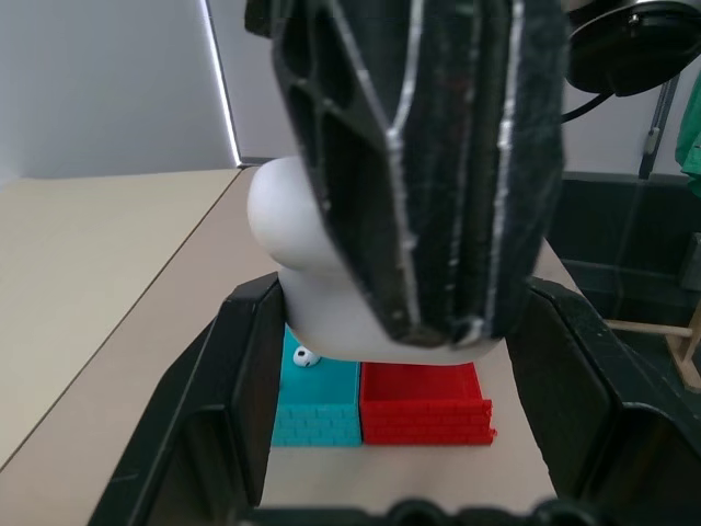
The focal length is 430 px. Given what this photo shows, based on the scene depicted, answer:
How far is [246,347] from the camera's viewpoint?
0.224ft

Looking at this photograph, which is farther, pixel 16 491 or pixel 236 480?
pixel 16 491

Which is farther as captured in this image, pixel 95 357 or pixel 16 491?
pixel 95 357

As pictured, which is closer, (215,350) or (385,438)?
(215,350)

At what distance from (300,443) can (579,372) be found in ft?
0.702

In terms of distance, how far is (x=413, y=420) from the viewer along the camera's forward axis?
236 millimetres

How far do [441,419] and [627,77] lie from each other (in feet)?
0.740

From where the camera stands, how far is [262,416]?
0.072 meters

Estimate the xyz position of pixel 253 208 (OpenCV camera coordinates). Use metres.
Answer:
(-0.017, -0.010, 0.077)

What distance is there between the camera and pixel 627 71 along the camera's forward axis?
24.7 centimetres

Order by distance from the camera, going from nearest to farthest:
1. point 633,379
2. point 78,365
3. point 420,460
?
1. point 633,379
2. point 420,460
3. point 78,365

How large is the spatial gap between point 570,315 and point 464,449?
7.46 inches

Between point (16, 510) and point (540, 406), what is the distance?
0.965 ft

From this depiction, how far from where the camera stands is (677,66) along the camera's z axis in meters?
0.240

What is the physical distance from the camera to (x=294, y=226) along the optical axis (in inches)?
2.90

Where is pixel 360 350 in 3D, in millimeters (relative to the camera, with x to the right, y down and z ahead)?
(2, 18, 94)

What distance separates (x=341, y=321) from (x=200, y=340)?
3.0cm

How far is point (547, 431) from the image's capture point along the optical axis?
74mm

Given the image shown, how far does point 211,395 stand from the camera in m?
0.061

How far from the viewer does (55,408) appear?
303mm

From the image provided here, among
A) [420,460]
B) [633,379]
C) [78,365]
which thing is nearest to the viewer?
[633,379]

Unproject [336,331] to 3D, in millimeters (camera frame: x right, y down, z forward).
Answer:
(-3, 14, 92)
